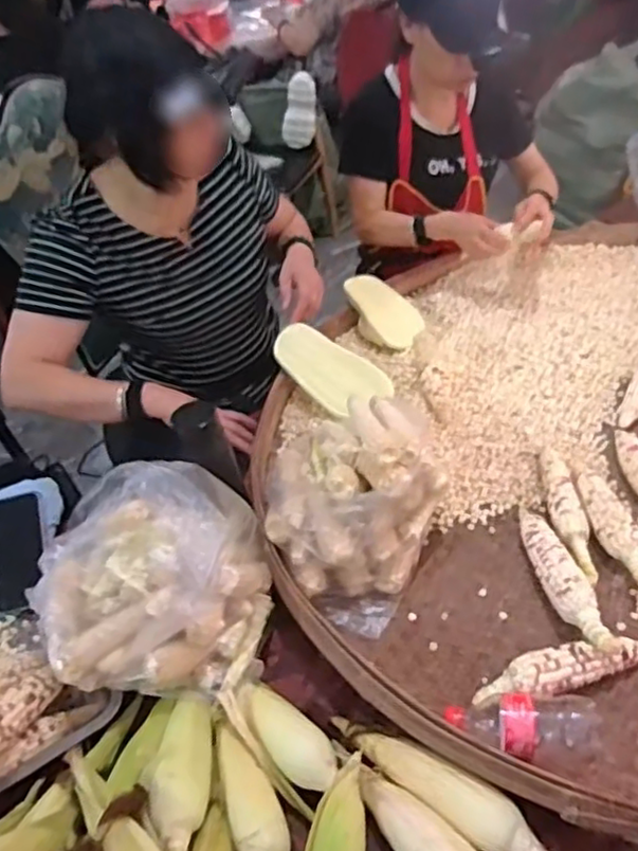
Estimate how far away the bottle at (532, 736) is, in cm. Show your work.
Edge pixels: (444, 719), (601, 725)
Real span ≈ 16.8 cm
Apparent span = sqrt((601 - 444)^2 + (725 - 719)^2) = 157 px
Focal length ≈ 680 px
Depth = focal length * real span / apparent span = 680 * 16.8 / 157 = 72.8 cm
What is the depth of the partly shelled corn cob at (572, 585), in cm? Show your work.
Edge pixels: (520, 507), (604, 647)
Real span ≈ 20.8 cm
Apparent span = sqrt((604 - 520)^2 + (647 - 507)^2) = 163 px
Depth = focal length * real span / apparent span = 680 * 20.8 / 163 = 86.8 cm
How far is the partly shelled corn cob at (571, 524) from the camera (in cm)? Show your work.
Edge pixels: (545, 448), (595, 585)
Real span ≈ 20.1 cm
Apparent span = sqrt((595 - 545)^2 + (585 - 448)^2) = 146 px
Depth = focal length * real span / apparent span = 680 * 20.1 / 146 = 93.6 cm
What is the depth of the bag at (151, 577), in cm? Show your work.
Edge pixels: (29, 593), (269, 594)
Real span ≈ 28.9 cm
Apparent span = sqrt((269 - 29)^2 + (594 - 593)^2) = 240 px
Depth = focal length * real span / apparent span = 680 * 28.9 / 240 = 81.9 cm
